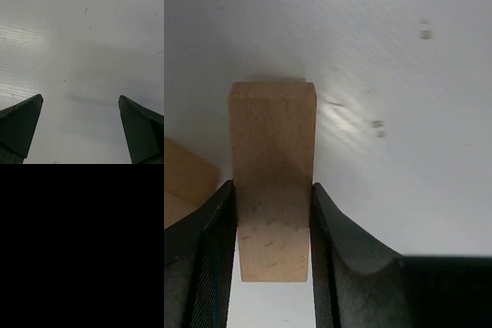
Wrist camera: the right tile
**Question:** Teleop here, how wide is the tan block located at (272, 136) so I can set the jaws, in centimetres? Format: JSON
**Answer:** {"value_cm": 3.0}

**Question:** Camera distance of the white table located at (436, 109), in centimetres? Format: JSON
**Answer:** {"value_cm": 14.5}

